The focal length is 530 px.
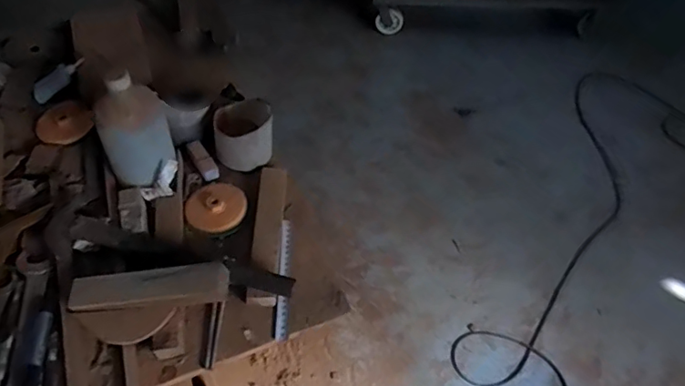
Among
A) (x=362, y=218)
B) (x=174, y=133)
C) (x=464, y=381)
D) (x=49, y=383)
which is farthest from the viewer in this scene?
(x=362, y=218)

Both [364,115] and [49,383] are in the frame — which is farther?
[364,115]

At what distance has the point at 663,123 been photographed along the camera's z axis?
2.137 m

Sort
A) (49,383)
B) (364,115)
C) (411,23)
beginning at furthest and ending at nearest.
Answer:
(411,23), (364,115), (49,383)

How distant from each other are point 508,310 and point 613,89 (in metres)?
1.241

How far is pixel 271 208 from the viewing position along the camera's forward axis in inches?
32.23

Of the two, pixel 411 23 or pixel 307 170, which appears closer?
pixel 307 170

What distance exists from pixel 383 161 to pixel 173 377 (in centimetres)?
133.8

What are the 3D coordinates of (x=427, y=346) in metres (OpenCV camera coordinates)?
(0.231, 0.416, 1.444)

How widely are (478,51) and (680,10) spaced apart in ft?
2.677

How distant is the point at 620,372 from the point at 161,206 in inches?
50.51

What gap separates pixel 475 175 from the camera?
6.275 ft

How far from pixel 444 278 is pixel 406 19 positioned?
1275 millimetres

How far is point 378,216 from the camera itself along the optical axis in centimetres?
172.1

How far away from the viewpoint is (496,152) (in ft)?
6.463

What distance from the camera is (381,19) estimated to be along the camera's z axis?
2331mm

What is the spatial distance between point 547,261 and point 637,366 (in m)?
0.366

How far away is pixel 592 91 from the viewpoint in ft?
7.266

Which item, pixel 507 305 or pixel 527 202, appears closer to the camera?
pixel 507 305

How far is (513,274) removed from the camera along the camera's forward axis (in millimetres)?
1605

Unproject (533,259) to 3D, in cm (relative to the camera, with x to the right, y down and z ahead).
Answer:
(59.0, 20.4, 165.0)

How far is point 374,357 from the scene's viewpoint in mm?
1426

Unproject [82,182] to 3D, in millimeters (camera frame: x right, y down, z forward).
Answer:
(-403, -16, 827)
